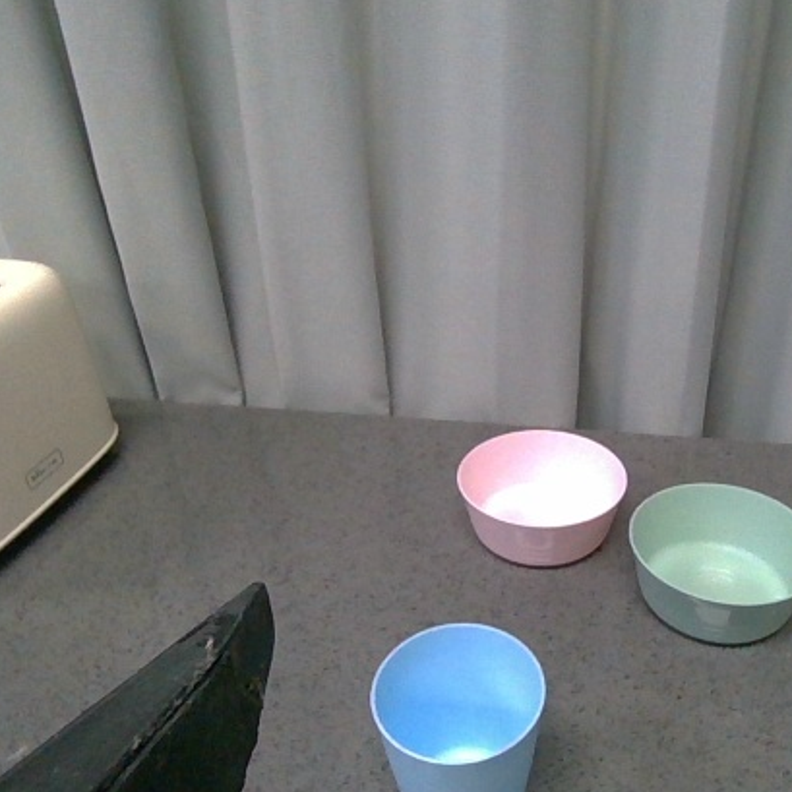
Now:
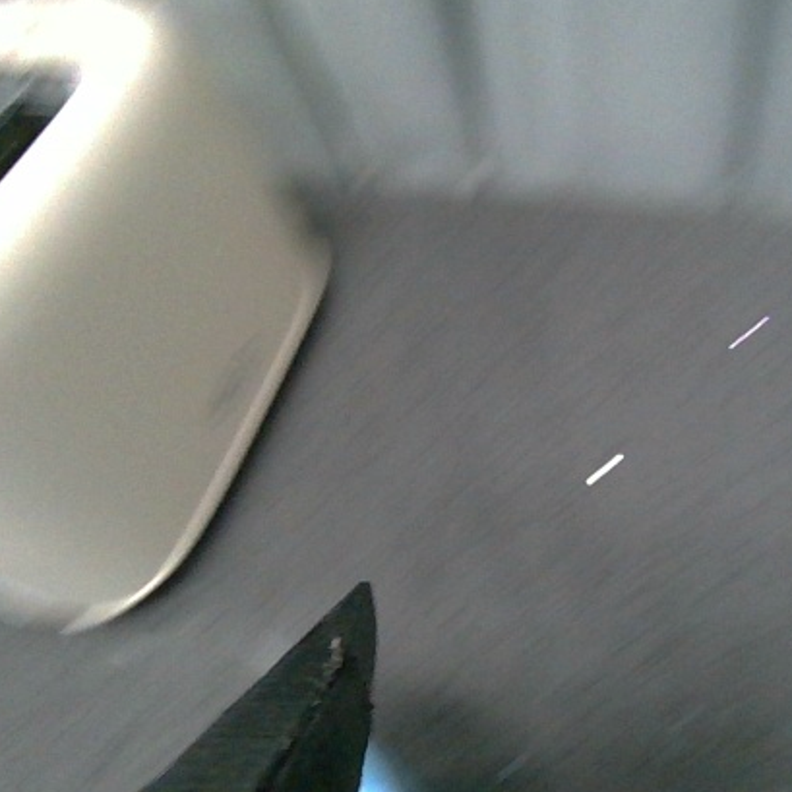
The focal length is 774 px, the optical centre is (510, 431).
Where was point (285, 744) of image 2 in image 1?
on the gripper
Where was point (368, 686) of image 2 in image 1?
on the gripper
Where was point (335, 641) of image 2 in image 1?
on the gripper
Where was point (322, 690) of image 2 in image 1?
on the gripper
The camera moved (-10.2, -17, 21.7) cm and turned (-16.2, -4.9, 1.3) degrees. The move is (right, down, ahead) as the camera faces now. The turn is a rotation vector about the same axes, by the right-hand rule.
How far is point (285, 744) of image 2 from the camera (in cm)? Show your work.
Match in image 1: it moves with the camera, so can't triangulate
Estimated depth ~ 7.1 cm
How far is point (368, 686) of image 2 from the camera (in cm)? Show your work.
Match in image 1: it moves with the camera, so can't triangulate
Estimated depth ~ 8.0 cm
